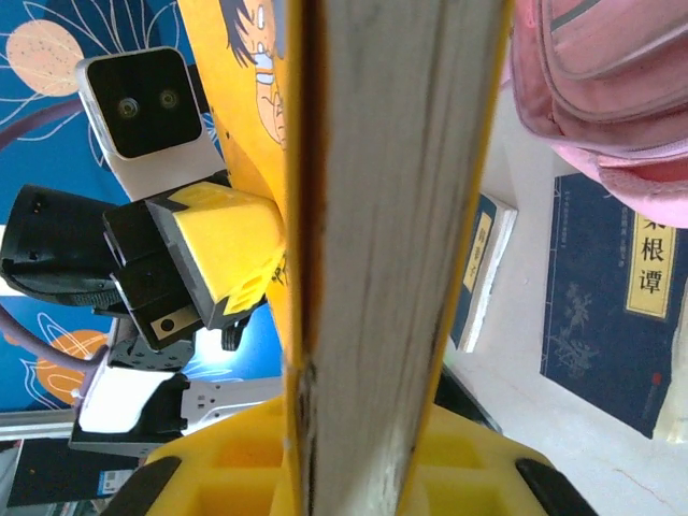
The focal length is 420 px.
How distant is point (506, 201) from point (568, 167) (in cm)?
8.9

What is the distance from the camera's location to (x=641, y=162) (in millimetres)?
243

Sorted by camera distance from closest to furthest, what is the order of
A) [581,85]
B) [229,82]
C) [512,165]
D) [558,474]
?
1. [558,474]
2. [229,82]
3. [581,85]
4. [512,165]

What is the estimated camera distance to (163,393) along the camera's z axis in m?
0.495

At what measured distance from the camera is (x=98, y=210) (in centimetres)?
24.6

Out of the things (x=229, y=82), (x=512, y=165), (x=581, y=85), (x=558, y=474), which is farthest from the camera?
(x=512, y=165)

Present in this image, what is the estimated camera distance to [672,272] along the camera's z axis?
0.280 metres

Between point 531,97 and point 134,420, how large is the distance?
48.7cm

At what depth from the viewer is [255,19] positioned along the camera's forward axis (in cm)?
11.0

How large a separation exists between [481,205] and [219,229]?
40.7cm

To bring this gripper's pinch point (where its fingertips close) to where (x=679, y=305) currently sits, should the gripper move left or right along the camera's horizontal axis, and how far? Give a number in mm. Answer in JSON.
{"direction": "right", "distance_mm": 221}

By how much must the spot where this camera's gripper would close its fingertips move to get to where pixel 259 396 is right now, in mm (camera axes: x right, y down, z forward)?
(-102, 134, 419)

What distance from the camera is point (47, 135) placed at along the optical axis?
0.588 meters

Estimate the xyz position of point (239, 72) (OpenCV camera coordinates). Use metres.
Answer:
(-0.031, -0.055, 0.126)

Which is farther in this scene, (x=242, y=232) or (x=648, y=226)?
(x=648, y=226)

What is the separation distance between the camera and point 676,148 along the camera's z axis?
0.709 ft

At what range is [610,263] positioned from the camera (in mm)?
327

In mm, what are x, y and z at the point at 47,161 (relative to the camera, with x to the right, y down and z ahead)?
(-416, -136, 592)

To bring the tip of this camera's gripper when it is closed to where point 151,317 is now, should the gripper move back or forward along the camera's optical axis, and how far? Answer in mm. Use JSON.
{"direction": "forward", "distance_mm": 96}

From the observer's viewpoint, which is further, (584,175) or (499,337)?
(499,337)

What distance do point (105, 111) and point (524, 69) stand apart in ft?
1.059

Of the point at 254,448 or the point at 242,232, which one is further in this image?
the point at 242,232

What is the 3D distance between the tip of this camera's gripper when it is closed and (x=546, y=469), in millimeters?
44

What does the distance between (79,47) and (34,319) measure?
0.437 metres

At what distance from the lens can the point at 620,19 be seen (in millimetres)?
259

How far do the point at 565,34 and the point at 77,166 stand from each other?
62.3 centimetres

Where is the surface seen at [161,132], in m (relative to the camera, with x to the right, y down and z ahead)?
(-0.082, -0.057, 0.190)
